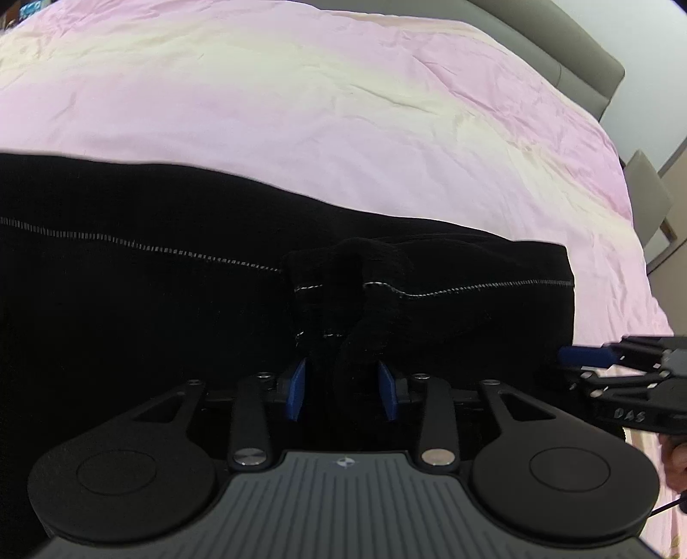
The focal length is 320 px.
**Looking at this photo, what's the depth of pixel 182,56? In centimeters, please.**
27.8

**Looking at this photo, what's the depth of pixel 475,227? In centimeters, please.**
27.2

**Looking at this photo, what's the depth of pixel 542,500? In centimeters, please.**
4.1

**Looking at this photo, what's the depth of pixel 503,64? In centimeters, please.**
61.6

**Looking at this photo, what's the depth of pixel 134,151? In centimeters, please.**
18.2

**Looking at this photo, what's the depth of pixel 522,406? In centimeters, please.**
7.8

